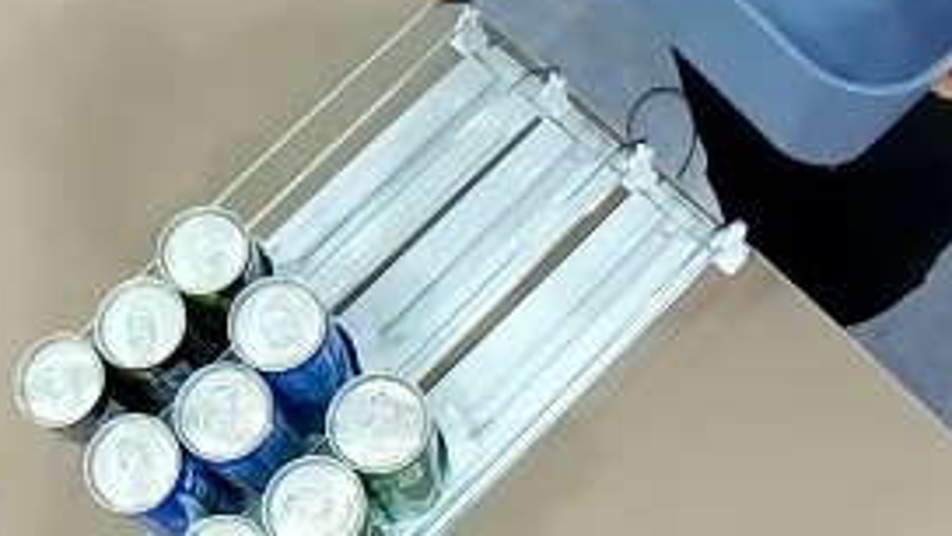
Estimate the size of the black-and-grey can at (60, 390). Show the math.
Real span ≈ 5.0 cm
Edges: (31, 420), (95, 355)
Span in the image = √((95 - 31)² + (420 - 355)²) = 91 px
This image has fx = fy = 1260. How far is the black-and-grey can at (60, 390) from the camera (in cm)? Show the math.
Distance = focal length · real span / span in the image = 1260 · 5.0 / 91 = 69.2 cm
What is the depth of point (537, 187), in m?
0.795
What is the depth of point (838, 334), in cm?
73.1
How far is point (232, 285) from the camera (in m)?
0.678
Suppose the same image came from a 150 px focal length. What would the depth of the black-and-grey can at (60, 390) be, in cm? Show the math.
Distance = focal length · real span / span in the image = 150 · 5.0 / 91 = 8.2 cm
